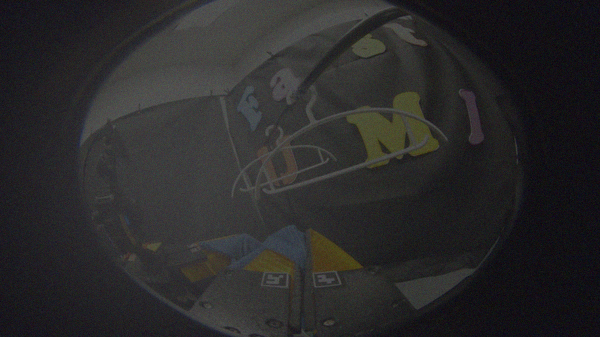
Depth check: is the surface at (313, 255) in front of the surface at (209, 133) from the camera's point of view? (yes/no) Yes
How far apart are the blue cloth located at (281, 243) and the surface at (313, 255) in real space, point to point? ~0.028 m
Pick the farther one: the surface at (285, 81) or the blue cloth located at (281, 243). The surface at (285, 81)
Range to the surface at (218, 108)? ~1.018 m
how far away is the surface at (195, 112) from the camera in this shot ~0.883 m
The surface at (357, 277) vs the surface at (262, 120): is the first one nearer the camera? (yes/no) Yes
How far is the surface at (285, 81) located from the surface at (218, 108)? ~0.665 m
